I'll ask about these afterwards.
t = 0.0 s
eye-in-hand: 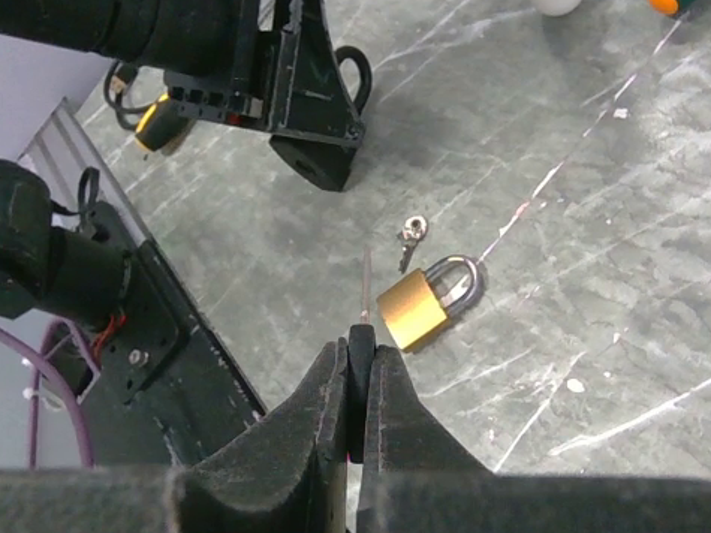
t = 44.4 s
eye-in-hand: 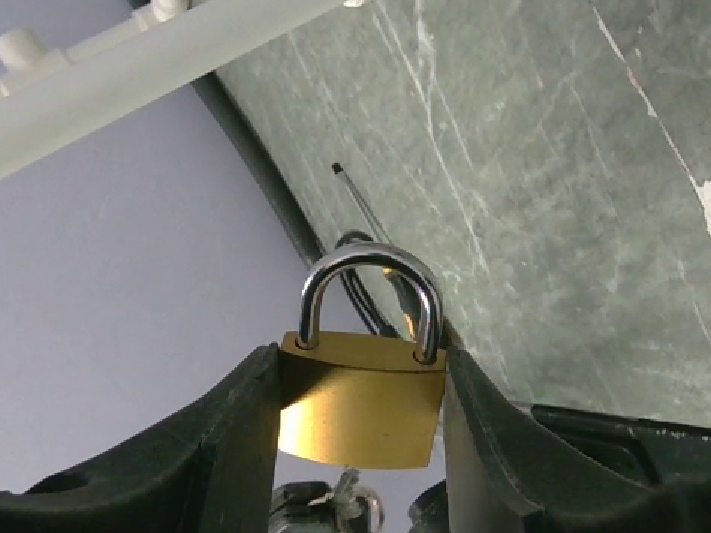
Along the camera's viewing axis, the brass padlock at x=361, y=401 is 143 mm out.
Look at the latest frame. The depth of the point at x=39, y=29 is 706 mm.
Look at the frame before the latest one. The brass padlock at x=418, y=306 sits 345 mm from the camera.
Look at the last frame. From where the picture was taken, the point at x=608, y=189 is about 304 mm away.
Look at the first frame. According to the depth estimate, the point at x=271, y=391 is 399 mm from the camera.
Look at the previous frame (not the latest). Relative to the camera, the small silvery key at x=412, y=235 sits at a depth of 374 mm.
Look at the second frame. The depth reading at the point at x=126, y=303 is 693 mm.
